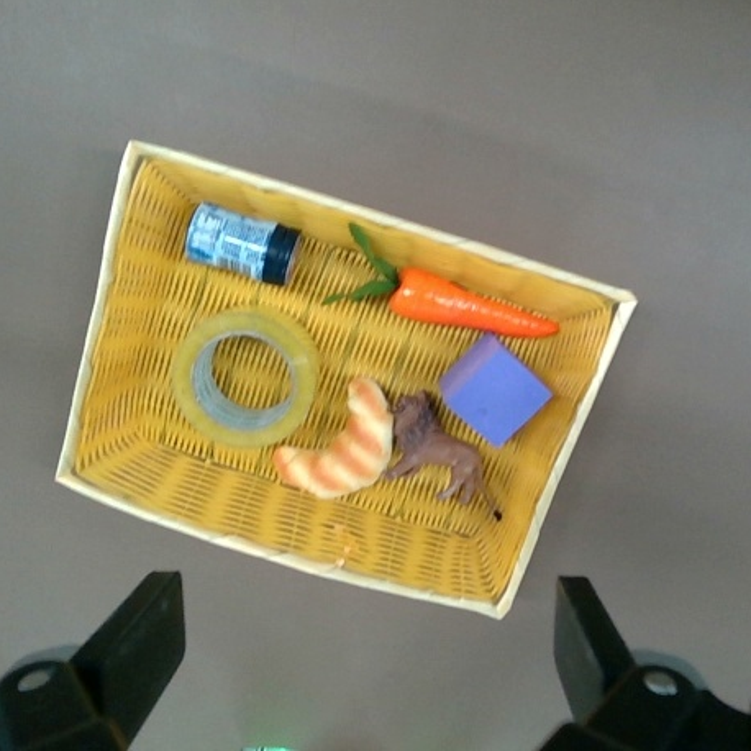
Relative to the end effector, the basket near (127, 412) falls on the left.
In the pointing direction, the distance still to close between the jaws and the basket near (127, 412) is 15 in.
